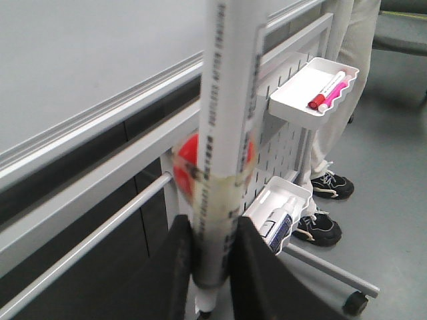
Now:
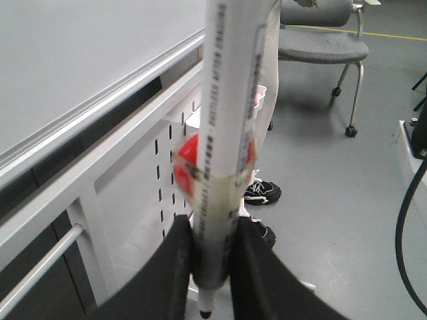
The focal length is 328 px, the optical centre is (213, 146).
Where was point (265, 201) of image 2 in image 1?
[335, 195]
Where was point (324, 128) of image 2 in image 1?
[413, 127]
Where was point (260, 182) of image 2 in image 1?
[332, 175]
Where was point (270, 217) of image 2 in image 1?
[339, 211]
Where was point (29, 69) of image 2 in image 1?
[149, 20]
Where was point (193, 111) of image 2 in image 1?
[279, 86]
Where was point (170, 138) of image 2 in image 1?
hidden
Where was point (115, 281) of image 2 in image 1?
hidden
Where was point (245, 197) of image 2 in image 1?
[314, 188]
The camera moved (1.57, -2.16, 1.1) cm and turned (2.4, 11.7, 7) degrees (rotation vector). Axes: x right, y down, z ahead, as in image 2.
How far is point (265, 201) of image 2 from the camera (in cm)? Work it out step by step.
In image 1: (335, 195)
Lens distortion: small
Corrected for the turn = (335, 195) rotated by (-2.4, -11.7, -7) degrees = (269, 196)
Disparity in y = 196 - 201 = -5 px, too small to triangulate
Depth by eye ~ 130.7 cm
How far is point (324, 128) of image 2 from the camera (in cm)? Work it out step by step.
In image 1: (413, 127)
Lens distortion: small
Corrected for the turn = (413, 127) rotated by (-2.4, -11.7, -7) degrees = (327, 124)
Disparity in y = 124 - 128 = -4 px, too small to triangulate
Depth by eye ~ 182.2 cm
